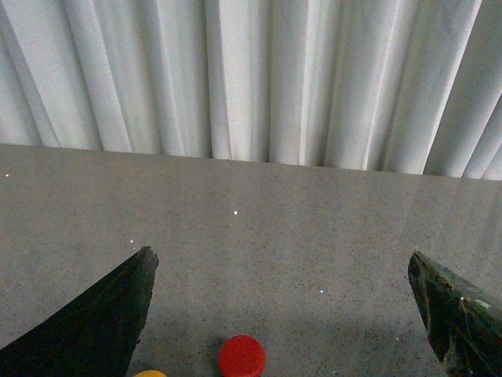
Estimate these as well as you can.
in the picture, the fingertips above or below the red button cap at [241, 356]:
above
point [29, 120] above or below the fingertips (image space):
above
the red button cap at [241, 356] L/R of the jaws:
left
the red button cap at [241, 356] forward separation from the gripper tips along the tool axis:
0.074 meters
